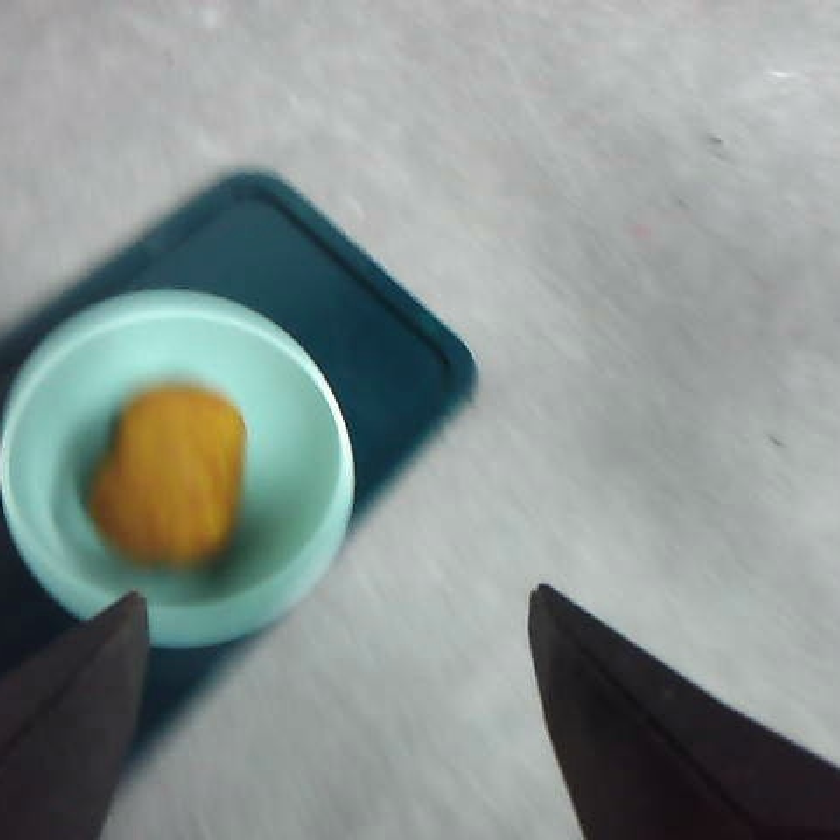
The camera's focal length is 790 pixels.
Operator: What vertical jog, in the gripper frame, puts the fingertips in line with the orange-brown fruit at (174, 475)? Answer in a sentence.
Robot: It's 52 mm down in the gripper's frame.
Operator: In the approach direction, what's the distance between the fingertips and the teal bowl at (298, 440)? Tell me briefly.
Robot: Estimated 189 mm.
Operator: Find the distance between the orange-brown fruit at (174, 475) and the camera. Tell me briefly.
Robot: 296 mm from the camera.
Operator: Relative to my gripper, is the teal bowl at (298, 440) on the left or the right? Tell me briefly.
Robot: Left, no doubt.
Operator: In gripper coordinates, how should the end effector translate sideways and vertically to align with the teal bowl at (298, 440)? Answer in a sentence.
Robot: Shift 19 mm left and 47 mm down.
